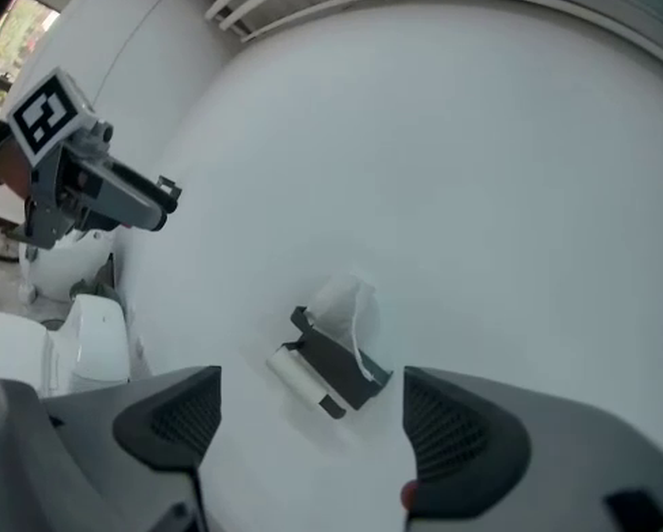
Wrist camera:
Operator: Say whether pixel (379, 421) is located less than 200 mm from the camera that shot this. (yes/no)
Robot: no
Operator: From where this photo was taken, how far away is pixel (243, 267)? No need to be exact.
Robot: Around 487 mm.
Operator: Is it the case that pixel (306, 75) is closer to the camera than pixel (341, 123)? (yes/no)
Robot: no
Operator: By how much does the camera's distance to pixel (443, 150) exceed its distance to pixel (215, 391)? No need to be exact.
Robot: 268 mm farther.
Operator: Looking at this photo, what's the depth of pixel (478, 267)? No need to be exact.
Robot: Approximately 281 mm.
